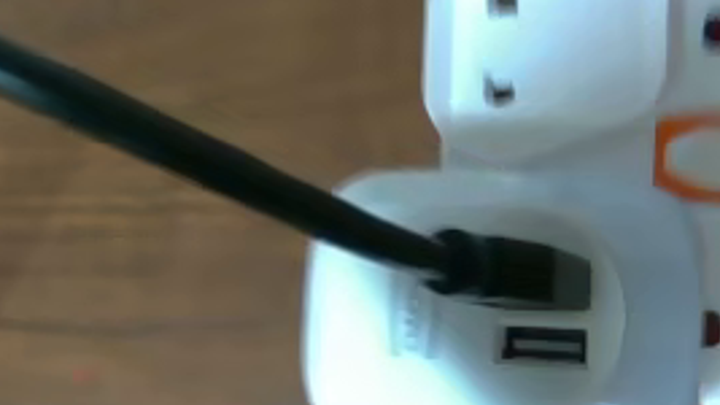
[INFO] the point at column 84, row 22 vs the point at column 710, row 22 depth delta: 9.7 cm
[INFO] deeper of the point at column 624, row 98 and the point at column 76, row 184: the point at column 76, row 184
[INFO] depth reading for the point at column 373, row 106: 22.6 cm
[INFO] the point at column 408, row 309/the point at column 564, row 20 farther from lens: the point at column 564, row 20
